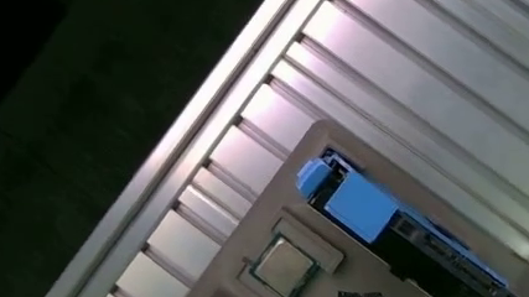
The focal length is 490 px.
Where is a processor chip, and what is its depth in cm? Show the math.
Position in the image: (283, 267)
Edges: (264, 253), (303, 283)
Span in the image = √((303 − 264)² + (283 − 253)²) = 49 px
Real span ≈ 3.5 cm
Distance = focal length × real span ÷ span in the image = 490 × 3.5 ÷ 49 = 35.0 cm
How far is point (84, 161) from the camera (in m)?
1.177
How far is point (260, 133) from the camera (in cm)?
37.5
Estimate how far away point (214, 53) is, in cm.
118.2
